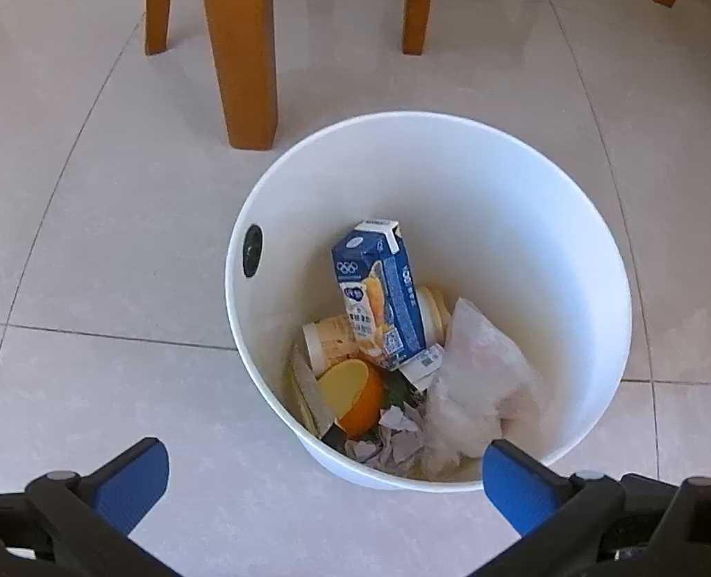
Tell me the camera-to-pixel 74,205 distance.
Looks like 0.545 meters.

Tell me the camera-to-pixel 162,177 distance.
Looks like 0.561 meters.

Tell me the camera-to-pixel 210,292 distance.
Looks like 0.491 meters.

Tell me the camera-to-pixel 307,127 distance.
Looks like 0.599 meters.

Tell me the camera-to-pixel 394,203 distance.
Looks like 0.333 meters.

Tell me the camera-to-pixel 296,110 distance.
Looks like 0.613 meters.

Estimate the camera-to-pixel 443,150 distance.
Roughly 0.298 meters.

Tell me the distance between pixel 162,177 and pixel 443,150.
It's about 0.425 meters.

